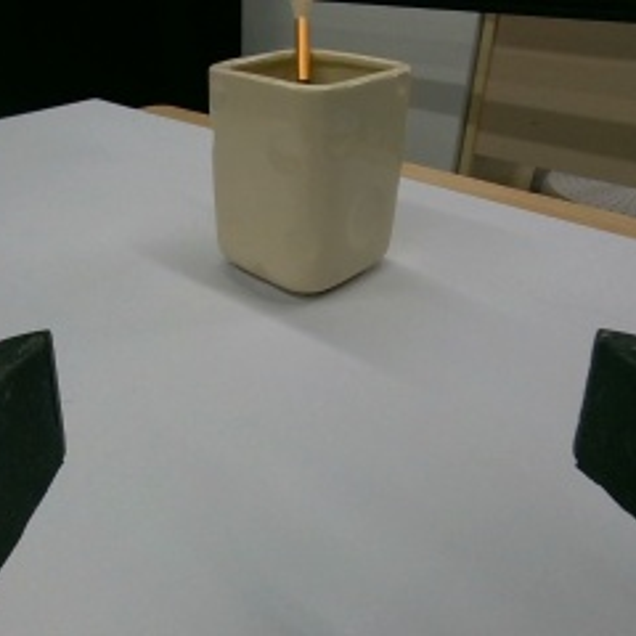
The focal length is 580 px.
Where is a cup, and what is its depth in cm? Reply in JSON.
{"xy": [306, 139], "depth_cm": 25.0}
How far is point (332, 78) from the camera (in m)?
0.31
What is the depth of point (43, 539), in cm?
17.9
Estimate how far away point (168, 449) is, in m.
0.21
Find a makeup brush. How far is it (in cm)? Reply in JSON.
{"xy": [300, 27], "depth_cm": 29.6}
